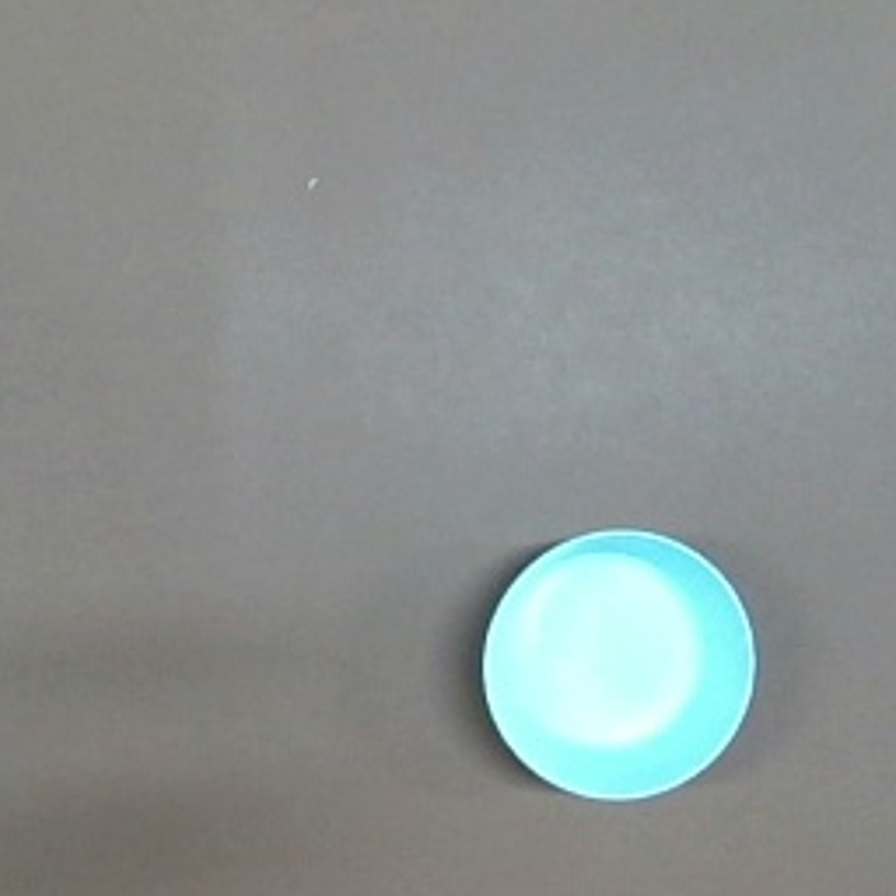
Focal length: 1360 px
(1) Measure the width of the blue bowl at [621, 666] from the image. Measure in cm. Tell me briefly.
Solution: roughly 12.4 cm
